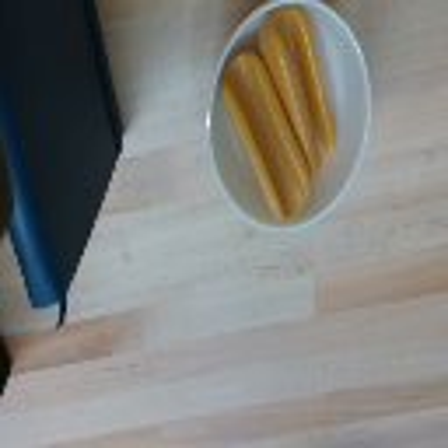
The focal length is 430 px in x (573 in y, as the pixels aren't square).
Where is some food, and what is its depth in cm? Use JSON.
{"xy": [278, 106], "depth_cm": 29.7}
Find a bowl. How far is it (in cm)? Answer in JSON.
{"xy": [344, 64], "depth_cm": 30.8}
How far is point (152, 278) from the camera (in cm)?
38.8
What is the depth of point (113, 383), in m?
0.432
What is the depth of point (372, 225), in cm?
37.1
